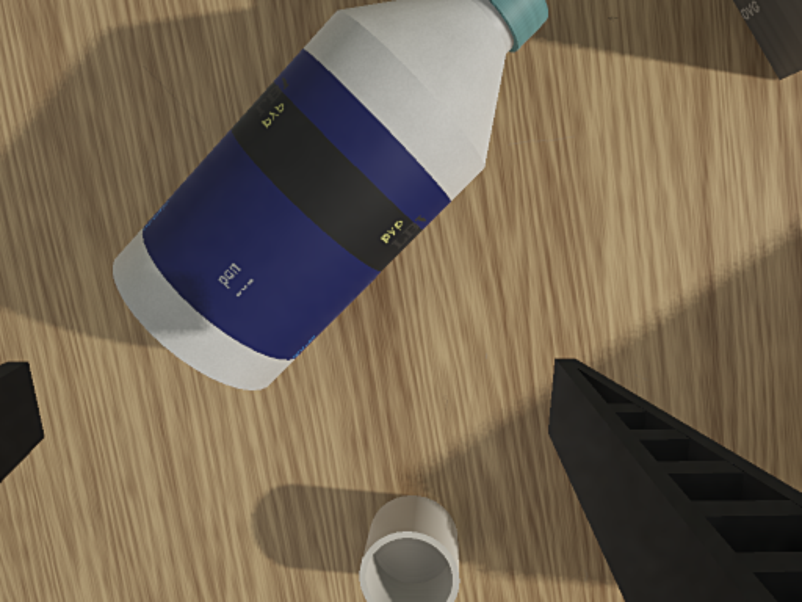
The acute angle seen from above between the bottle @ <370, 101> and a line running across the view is 45°.
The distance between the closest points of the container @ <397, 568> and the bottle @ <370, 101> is 0.072 metres.
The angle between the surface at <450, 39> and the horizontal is 35°.
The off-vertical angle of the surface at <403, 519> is 0°.
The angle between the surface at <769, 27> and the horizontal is 90°.
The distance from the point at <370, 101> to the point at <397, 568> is 0.186 metres.
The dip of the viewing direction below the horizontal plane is 82°.
